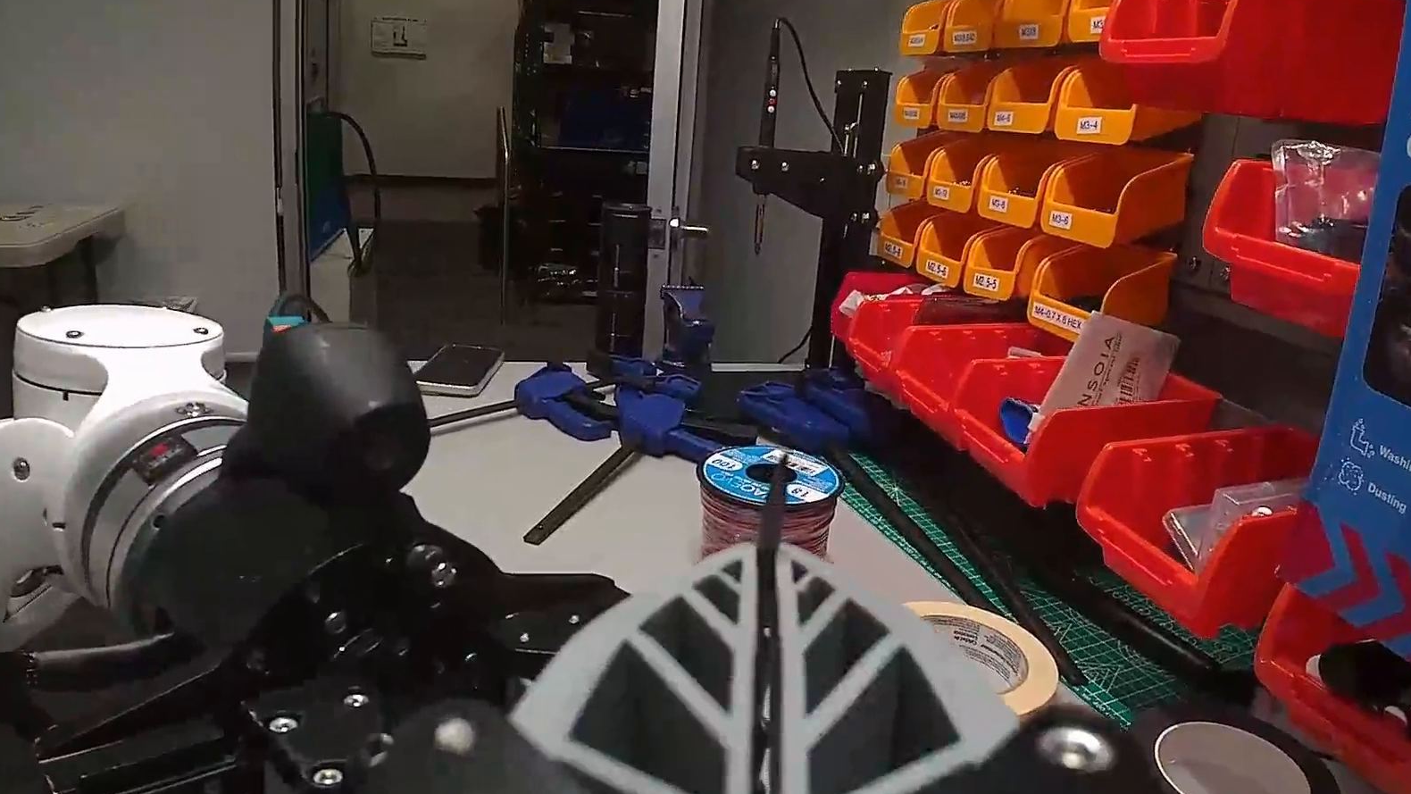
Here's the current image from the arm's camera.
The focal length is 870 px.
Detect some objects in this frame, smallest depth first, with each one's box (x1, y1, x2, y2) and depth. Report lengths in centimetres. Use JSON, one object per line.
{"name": "red plastic bin", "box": [1202, 157, 1359, 338], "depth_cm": 37.4}
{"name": "wire spool", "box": [906, 600, 1060, 718], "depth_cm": 48.9}
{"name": "red plastic bin", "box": [1077, 425, 1317, 639], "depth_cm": 49.0}
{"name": "green cutting mat", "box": [844, 454, 1258, 726], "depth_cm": 51.4}
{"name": "wire spool", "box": [699, 443, 841, 557], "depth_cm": 54.8}
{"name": "red plastic bin", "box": [955, 357, 1220, 506], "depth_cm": 55.2}
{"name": "yellow plastic bin", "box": [1026, 245, 1176, 340], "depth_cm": 63.9}
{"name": "yellow plastic bin", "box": [1052, 58, 1201, 145], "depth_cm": 67.2}
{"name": "yellow plastic bin", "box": [1038, 149, 1192, 247], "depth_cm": 68.4}
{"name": "red plastic bin", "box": [892, 320, 1063, 447], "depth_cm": 72.3}

